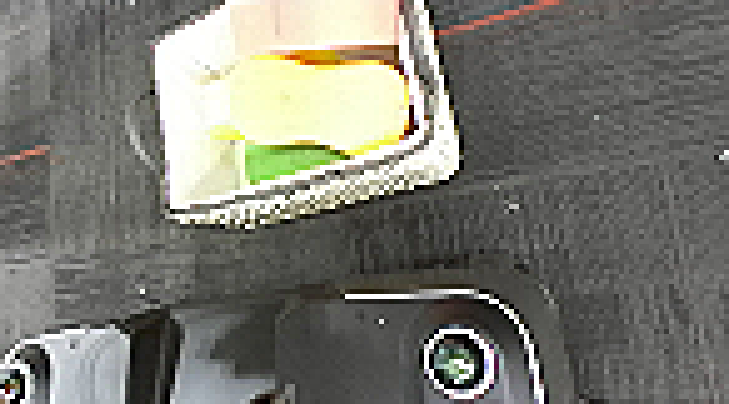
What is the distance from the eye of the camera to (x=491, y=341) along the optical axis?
0.34 m

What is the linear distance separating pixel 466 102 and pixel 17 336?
1.05 meters

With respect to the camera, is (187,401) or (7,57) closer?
(187,401)

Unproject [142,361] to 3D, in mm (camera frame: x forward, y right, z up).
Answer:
(482, -250, -180)

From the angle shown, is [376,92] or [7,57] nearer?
[376,92]

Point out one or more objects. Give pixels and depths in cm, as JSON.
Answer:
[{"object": "floor", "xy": [621, 152], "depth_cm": 55.9}]

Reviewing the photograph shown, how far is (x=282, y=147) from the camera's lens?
637 mm

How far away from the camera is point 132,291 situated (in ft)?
2.72

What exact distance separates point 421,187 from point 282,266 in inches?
10.47

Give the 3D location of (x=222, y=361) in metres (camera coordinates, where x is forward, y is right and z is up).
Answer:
(0.469, -0.155, -0.174)

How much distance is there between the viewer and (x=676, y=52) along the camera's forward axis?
54.7 cm

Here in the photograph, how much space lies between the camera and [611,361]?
54.0 centimetres

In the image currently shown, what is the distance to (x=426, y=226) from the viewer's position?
2.096 ft

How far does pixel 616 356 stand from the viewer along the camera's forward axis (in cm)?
53.9

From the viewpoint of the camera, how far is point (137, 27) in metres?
0.90

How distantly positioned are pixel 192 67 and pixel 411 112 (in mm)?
385

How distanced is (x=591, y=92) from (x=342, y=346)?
18.17 inches

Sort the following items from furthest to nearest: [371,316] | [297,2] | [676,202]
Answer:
1. [676,202]
2. [297,2]
3. [371,316]
